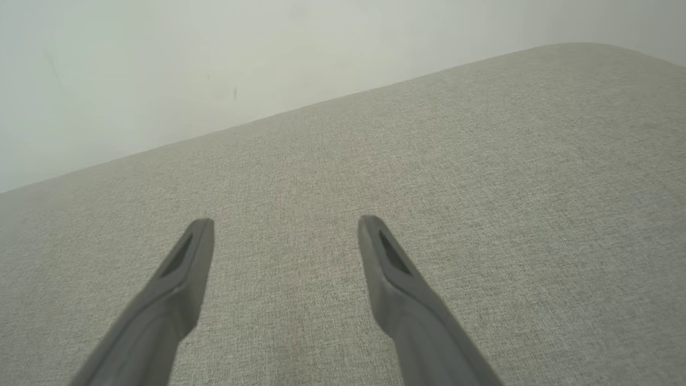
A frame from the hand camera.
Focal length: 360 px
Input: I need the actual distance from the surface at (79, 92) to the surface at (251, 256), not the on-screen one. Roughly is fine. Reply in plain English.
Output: Just about 58cm.
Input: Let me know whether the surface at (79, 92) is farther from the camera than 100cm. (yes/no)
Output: No
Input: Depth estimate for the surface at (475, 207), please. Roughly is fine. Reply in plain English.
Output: It's roughly 23cm from the lens.
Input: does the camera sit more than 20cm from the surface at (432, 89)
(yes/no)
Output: Yes
